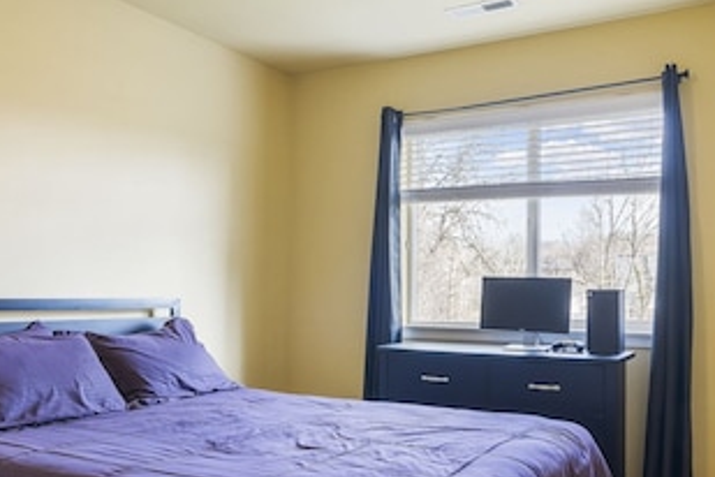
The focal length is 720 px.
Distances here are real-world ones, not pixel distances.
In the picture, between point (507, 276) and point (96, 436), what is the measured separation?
257 cm

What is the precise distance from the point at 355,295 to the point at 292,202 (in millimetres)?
796

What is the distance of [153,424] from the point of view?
2.49 m

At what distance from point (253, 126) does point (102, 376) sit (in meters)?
2.21

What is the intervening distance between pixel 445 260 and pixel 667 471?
171 cm

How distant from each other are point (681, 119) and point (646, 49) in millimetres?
423

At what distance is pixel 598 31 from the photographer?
3.99m

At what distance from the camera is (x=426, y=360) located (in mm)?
3803

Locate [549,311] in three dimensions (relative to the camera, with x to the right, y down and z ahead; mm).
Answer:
(1015, 395, 3812)

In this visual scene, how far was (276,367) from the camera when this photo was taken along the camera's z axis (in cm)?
476

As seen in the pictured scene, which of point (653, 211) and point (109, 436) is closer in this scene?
point (109, 436)

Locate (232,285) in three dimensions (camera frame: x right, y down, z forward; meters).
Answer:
(-0.76, 0.30, 4.41)

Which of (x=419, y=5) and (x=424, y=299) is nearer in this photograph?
(x=419, y=5)

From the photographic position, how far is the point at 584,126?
4.04 m

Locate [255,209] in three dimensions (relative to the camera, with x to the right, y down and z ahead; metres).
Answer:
(-0.65, -0.17, 4.62)

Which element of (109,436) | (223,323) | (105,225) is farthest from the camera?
(223,323)

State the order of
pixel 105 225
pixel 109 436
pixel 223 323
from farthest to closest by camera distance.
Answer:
pixel 223 323
pixel 105 225
pixel 109 436

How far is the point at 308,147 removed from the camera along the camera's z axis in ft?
16.0

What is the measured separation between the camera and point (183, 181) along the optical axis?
4069mm

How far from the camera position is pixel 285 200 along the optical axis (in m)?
4.89

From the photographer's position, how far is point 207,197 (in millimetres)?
4227

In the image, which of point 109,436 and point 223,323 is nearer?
point 109,436

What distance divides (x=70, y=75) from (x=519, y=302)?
252 centimetres
